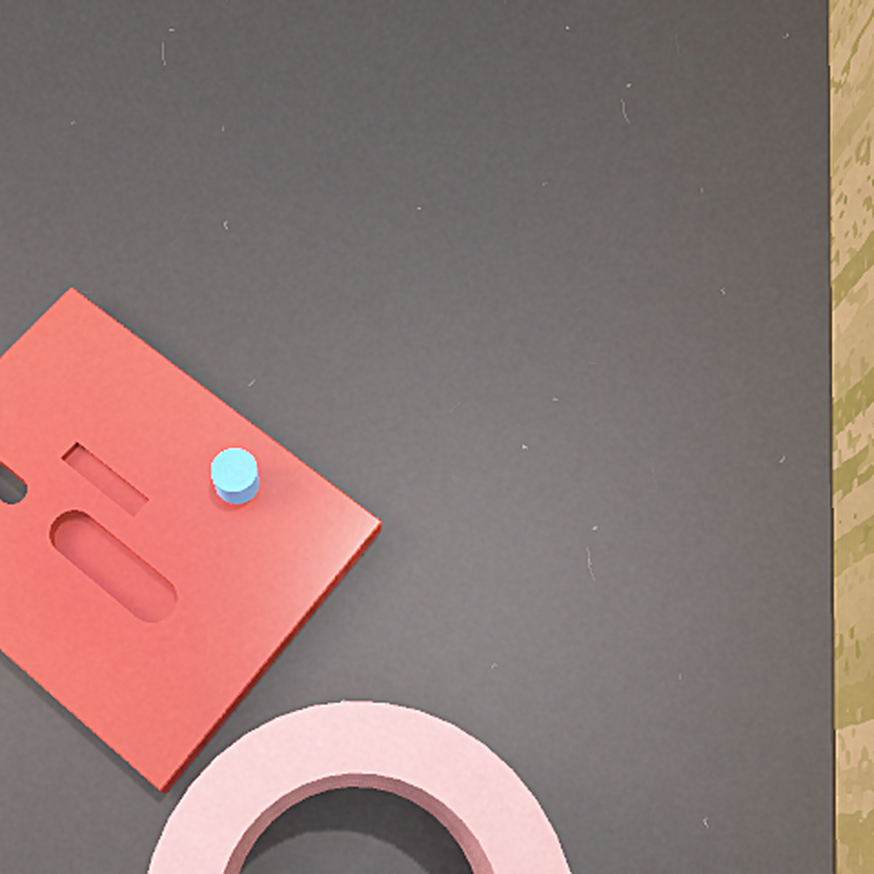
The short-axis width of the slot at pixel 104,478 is 0.3 in.
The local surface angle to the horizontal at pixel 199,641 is 0 degrees.
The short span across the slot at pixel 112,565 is 0.6 in.
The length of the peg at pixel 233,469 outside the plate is 0.5 in.
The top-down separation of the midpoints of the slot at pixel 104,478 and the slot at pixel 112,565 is 1.2 in.
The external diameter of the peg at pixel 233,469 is 0.6 in.
